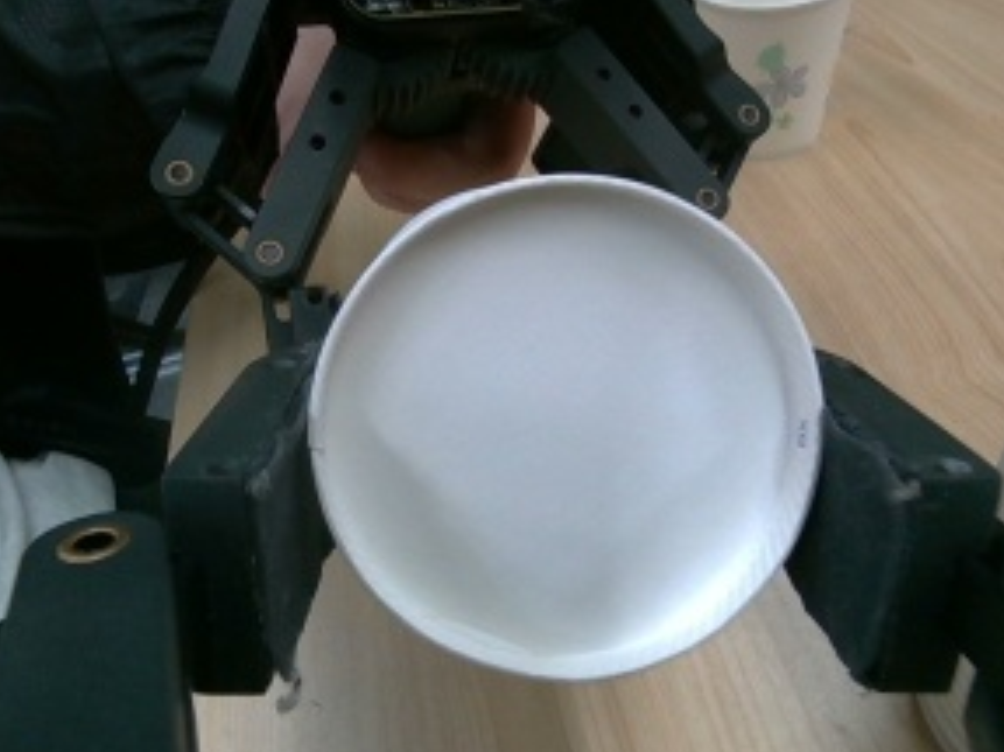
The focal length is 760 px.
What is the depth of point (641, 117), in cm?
16.1
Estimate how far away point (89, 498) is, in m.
0.34
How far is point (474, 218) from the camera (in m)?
0.08
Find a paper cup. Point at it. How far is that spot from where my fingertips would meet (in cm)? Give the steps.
Where the fingertips would meet: at (541, 400), depth: about 11.2 cm
Paper cup: at (568, 389), depth: about 8.4 cm
Forward = object depth - fingertip depth = 8.4 - 11.2 = -2.8 cm
Right of the fingertips: about 0.1 cm
Down from the fingertips: about -0.3 cm
Total distance = sqrt(forward^2 + right^2 + down^2) = sqrt((-2.8)^2 + 0.1^2 + (-0.3)^2) = 2.8 cm
